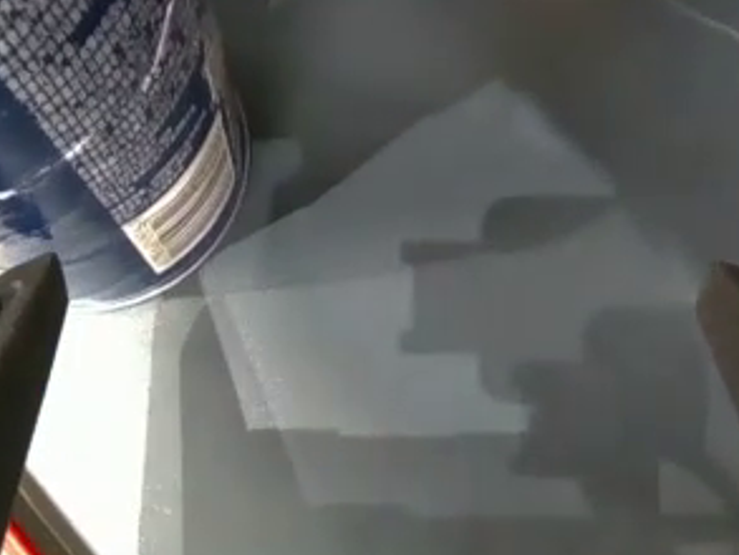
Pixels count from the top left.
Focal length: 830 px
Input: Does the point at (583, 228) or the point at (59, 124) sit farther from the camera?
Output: the point at (583, 228)
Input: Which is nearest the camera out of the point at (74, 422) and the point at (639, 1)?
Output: the point at (74, 422)
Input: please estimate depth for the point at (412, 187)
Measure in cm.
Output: 19.3 centimetres
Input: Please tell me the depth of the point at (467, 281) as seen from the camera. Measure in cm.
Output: 18.8 centimetres
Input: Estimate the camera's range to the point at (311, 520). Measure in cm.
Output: 17.2 centimetres
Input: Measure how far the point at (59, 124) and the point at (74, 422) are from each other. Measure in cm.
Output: 9.9 centimetres
